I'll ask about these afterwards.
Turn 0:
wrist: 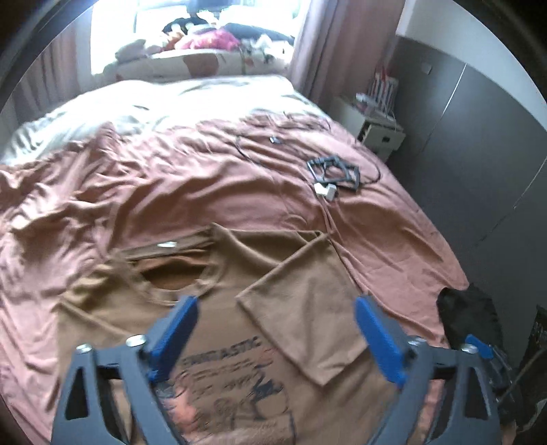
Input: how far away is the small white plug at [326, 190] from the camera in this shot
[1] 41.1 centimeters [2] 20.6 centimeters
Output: 1
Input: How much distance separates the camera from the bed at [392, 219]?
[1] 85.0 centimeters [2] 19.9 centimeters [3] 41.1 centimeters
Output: 3
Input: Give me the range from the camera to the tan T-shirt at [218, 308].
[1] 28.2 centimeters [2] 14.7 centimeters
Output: 1
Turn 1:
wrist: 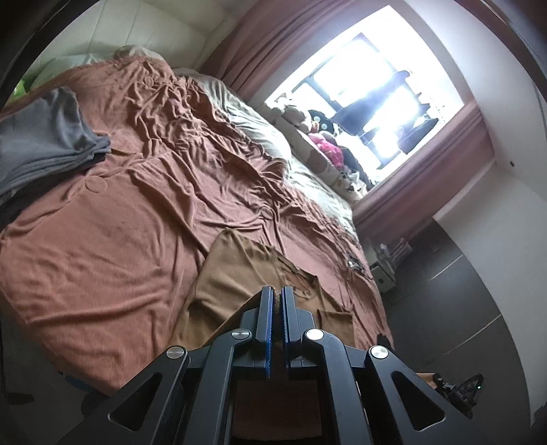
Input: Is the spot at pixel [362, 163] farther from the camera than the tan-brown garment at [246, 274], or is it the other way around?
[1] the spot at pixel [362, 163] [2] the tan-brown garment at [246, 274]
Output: 1
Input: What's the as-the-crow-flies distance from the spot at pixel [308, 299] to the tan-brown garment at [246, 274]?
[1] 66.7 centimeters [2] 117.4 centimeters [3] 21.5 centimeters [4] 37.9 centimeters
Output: 3
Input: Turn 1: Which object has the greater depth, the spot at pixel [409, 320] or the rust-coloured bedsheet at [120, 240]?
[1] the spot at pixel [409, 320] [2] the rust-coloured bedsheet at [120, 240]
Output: 1
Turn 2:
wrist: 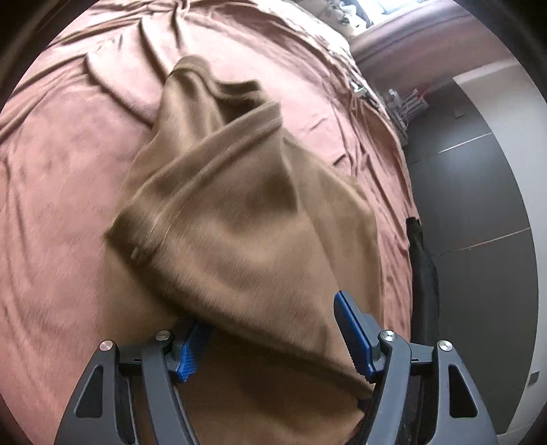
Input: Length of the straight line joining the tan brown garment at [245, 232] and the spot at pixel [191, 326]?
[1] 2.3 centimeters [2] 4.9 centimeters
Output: 2
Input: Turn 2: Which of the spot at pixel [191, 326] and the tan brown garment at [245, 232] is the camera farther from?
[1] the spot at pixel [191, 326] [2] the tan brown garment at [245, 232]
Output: 2
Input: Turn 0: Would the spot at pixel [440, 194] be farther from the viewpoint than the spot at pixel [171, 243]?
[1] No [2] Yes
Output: 2
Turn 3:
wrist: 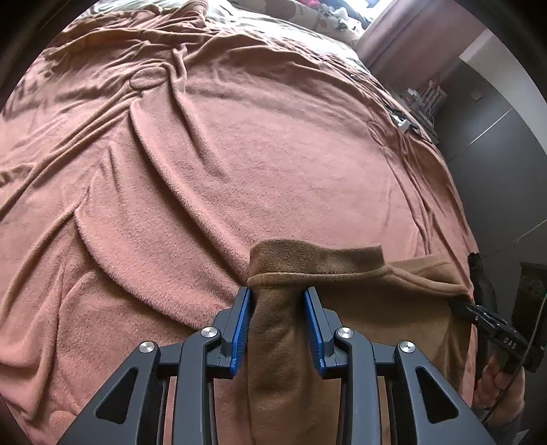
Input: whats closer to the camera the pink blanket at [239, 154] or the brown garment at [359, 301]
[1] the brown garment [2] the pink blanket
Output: 1
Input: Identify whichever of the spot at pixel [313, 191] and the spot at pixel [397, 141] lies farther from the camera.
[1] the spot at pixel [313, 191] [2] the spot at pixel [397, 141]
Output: 2
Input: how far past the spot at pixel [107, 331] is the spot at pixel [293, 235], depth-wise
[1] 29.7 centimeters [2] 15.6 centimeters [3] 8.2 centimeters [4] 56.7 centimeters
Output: 3
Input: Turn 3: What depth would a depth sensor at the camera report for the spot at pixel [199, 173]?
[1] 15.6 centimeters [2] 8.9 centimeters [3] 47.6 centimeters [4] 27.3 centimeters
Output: 1
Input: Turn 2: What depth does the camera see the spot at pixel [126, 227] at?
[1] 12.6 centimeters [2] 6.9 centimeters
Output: 2
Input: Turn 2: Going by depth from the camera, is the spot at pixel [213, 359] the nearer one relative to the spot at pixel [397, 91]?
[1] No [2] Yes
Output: 2
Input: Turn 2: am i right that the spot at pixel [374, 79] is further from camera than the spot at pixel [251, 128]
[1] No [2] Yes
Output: 2
